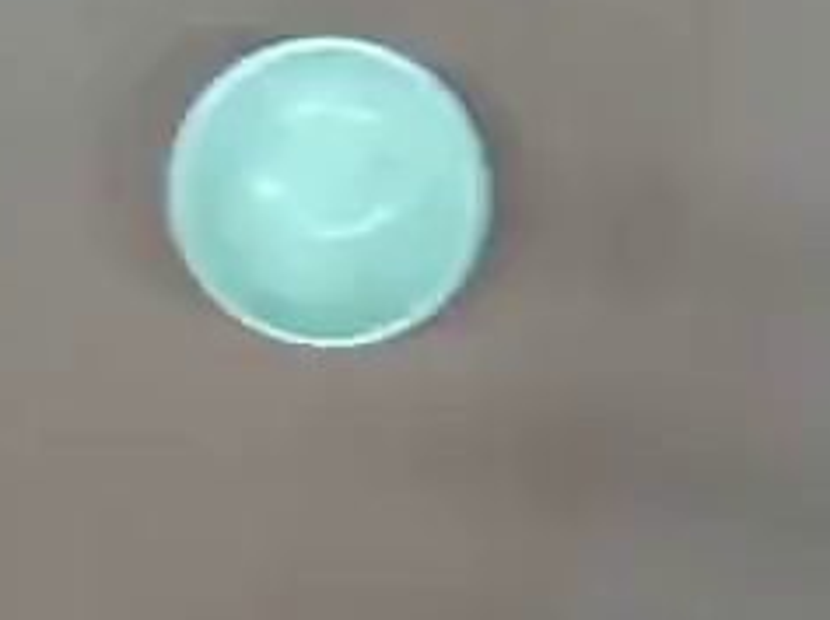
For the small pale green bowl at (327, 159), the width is 127 mm.
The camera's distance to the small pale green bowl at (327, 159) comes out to 570 mm.
